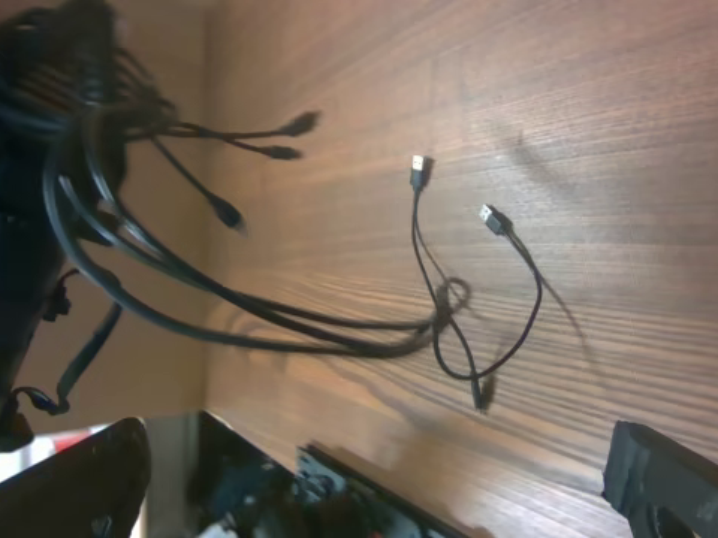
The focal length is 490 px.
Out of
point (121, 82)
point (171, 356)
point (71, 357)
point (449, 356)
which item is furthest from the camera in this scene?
point (171, 356)

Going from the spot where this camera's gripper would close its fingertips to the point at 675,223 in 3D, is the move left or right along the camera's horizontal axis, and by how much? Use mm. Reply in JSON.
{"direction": "right", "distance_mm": 199}

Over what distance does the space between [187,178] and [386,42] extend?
548 mm

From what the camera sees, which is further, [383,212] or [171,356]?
[171,356]

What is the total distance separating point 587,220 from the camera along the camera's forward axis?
1.139 ft

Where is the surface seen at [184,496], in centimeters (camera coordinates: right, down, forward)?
(-76.9, 101.1, 218.2)

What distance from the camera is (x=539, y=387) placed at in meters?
0.382

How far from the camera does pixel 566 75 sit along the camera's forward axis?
0.358m

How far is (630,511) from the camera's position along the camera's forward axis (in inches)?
3.44

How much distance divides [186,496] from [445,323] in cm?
214.8

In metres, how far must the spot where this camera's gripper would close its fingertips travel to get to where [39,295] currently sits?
0.181

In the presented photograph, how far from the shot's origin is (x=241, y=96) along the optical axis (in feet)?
2.726

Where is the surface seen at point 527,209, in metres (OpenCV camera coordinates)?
(0.138, -0.048, 0.388)

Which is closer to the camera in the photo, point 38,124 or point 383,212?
point 38,124

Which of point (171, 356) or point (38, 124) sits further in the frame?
point (171, 356)

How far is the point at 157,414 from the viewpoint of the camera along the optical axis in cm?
93.7

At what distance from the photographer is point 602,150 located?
0.337 m

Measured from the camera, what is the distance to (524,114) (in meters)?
0.388

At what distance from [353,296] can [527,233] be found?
0.247m

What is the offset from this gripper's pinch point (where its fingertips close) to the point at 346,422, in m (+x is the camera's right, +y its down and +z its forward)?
(-0.020, 0.153, 0.502)

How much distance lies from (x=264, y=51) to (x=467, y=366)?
590 millimetres

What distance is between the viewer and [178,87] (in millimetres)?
922

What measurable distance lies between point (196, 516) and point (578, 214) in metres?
2.354

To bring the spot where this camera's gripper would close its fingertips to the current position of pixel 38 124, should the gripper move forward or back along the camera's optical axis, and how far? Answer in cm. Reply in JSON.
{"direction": "forward", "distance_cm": 10.0}

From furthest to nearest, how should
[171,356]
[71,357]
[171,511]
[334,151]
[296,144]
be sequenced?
[171,511]
[171,356]
[71,357]
[296,144]
[334,151]

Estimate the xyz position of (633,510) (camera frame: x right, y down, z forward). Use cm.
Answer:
(5.1, 4.5, 8.6)

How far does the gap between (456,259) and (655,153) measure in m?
0.188
